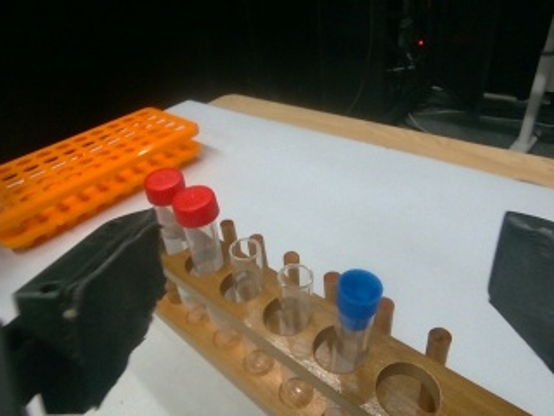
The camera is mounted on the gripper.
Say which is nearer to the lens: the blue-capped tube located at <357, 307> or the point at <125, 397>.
The blue-capped tube located at <357, 307>
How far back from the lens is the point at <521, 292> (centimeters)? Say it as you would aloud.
Eight centimetres
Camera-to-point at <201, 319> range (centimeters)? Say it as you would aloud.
Twenty-six centimetres
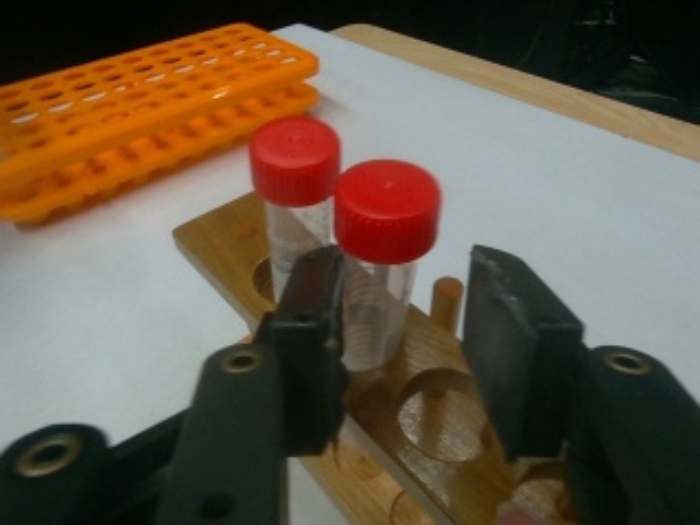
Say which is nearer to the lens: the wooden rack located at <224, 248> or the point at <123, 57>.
The wooden rack located at <224, 248>
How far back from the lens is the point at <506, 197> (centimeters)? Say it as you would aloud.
Thirty centimetres
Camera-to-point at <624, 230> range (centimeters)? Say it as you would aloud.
Twenty-seven centimetres
